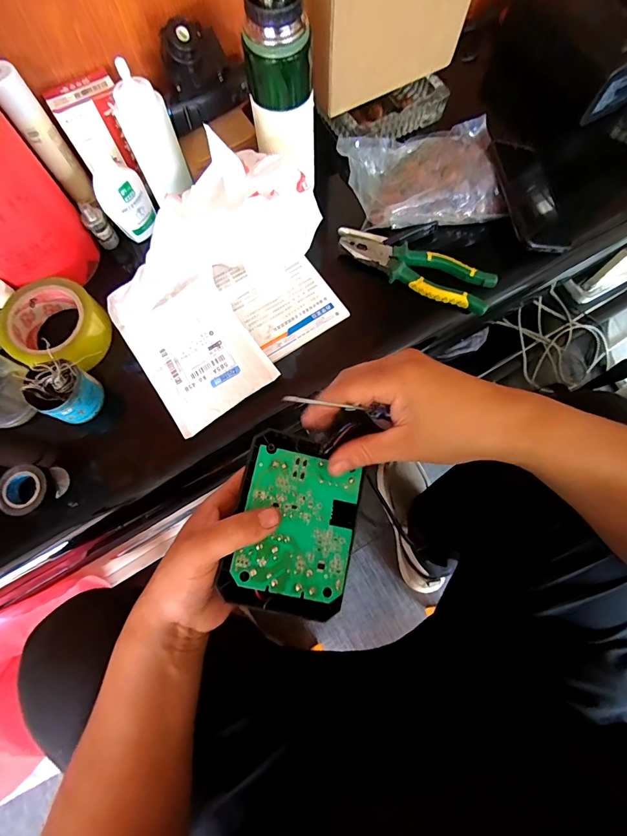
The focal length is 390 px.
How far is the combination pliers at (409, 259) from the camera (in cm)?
47.8
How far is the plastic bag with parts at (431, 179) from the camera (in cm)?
48.3
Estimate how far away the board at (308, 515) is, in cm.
29.2
